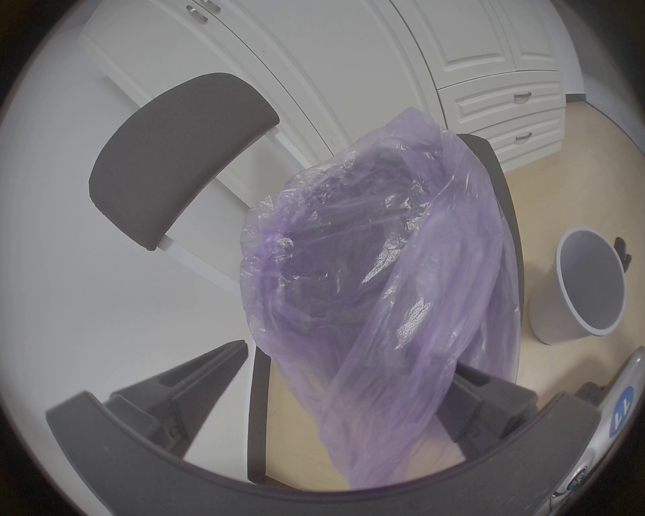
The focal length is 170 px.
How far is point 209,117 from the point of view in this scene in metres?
0.227

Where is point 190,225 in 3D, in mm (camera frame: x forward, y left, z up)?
(629, 557, 144)

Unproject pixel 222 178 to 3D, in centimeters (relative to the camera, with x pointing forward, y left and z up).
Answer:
(57.0, 37.6, 30.7)

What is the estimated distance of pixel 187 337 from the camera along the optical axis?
47.6 cm

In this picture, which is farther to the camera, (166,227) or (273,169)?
(273,169)

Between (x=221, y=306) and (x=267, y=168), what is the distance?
565mm

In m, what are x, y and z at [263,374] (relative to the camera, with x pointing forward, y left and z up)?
(0.651, 0.251, -0.501)

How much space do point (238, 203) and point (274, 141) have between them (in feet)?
2.136

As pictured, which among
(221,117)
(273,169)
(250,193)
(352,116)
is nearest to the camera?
(221,117)

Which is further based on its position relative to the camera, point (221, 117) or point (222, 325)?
point (222, 325)

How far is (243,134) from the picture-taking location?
0.276m

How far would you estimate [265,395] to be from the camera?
0.602 metres

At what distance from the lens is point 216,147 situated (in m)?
0.247

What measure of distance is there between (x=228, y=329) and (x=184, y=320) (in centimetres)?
18.4

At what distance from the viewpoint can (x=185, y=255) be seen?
250mm

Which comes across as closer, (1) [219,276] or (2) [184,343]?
(1) [219,276]

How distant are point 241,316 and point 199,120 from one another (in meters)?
0.711

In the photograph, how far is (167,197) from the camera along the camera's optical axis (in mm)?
204

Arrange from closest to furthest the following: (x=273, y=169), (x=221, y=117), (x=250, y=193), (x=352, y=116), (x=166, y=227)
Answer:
(x=166, y=227)
(x=221, y=117)
(x=352, y=116)
(x=273, y=169)
(x=250, y=193)

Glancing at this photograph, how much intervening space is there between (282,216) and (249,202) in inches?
19.86

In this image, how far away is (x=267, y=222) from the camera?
251 mm

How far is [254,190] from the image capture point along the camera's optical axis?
622 millimetres

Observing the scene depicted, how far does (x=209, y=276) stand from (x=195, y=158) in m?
0.206
